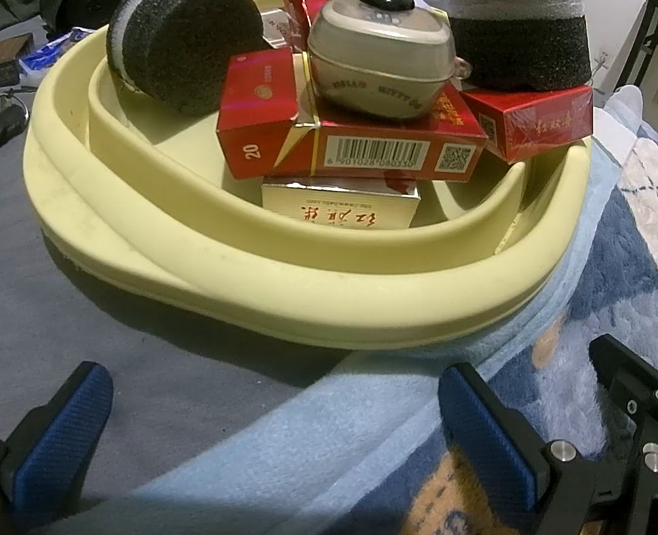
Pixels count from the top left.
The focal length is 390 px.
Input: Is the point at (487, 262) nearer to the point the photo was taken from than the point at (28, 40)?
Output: Yes
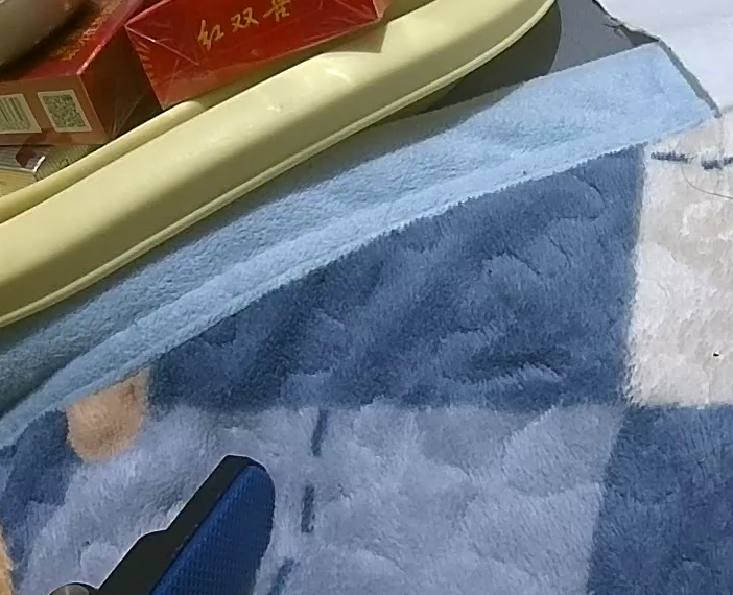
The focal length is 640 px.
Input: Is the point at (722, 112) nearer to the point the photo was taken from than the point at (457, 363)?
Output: No
